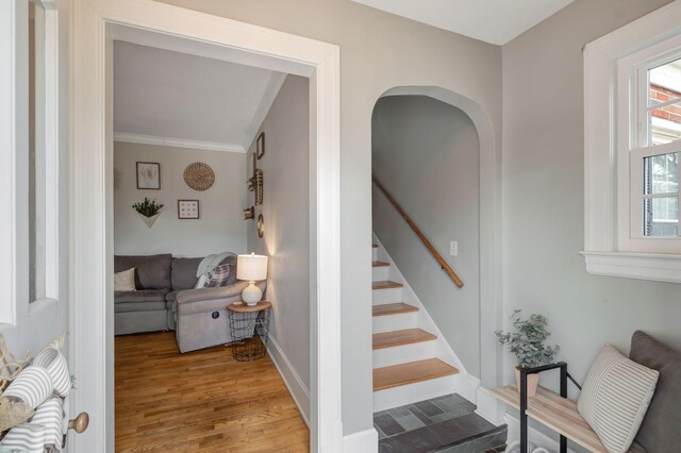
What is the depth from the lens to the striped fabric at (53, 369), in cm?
71.4
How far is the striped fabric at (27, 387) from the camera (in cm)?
59.3
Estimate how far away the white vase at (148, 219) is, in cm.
489.1
